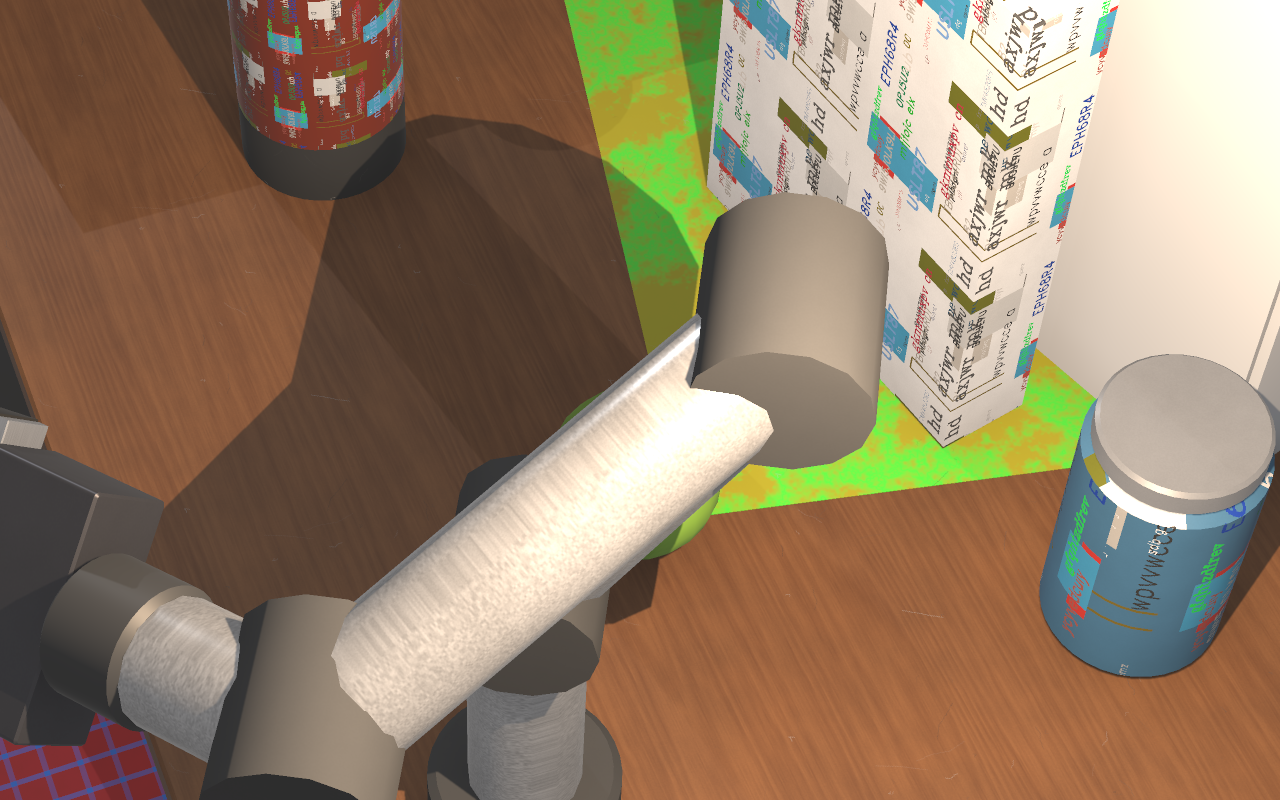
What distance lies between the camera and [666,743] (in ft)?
4.422

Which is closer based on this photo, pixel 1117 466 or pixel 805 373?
pixel 805 373

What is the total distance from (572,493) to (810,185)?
1.591ft

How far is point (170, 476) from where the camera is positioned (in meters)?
1.428

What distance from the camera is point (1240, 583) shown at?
1415 mm

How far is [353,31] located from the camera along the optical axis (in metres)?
1.445

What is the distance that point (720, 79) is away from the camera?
1.483 m

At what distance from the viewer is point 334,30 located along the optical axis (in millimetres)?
1439

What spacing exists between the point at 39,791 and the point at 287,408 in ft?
3.267

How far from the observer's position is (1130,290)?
140.6cm

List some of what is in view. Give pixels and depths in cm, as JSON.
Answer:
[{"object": "jar", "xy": [1157, 514], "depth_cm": 127.5}]

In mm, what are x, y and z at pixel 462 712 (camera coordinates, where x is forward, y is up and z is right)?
(1315, -142, -80)

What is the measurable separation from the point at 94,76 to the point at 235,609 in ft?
1.177

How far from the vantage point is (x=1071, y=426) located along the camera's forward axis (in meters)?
1.468

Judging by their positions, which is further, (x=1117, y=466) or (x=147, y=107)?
(x=147, y=107)

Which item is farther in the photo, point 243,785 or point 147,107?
point 147,107

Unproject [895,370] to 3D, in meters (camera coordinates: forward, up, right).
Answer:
(1.461, 0.015, 0.129)

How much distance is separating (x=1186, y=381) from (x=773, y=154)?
27.2cm
